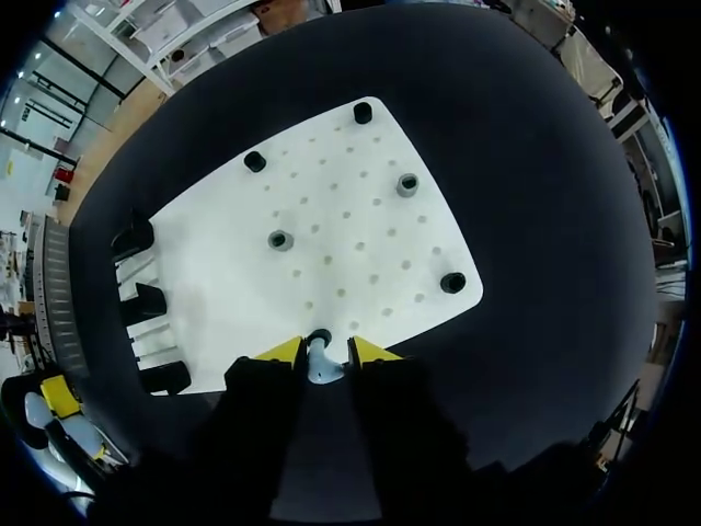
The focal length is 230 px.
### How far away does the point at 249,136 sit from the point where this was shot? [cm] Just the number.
16

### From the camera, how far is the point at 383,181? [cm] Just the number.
13

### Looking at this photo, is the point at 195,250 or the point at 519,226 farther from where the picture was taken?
point at 195,250

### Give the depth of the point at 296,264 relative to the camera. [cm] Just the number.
13

